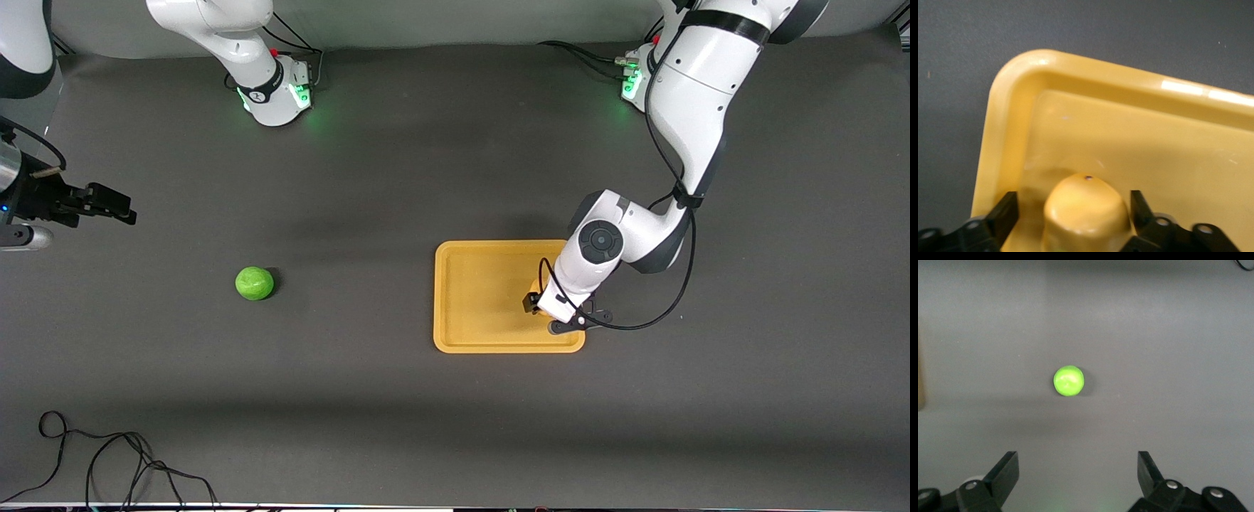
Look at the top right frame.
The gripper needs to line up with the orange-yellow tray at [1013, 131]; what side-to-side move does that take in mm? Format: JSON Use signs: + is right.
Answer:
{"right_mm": -45}
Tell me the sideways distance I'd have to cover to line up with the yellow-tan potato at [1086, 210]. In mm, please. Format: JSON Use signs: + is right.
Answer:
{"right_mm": 9}
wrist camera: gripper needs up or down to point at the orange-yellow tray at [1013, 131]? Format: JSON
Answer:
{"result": "up"}
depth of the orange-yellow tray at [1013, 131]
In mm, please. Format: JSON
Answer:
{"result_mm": 150}
